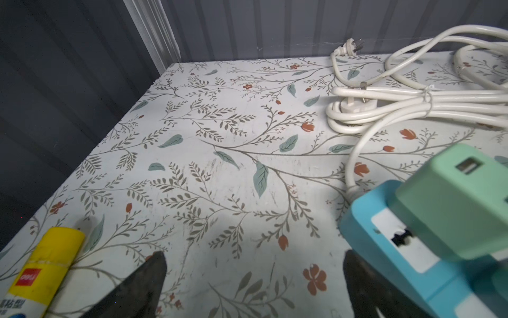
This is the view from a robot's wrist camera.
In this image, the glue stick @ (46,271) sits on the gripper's left.
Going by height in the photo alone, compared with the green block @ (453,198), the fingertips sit lower.
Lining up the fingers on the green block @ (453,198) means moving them 4 in right and 1 in up.
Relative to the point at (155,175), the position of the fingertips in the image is lower.
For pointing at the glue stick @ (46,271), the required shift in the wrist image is down.
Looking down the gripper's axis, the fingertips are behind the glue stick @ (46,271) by 1 in.
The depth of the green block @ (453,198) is 3 in.
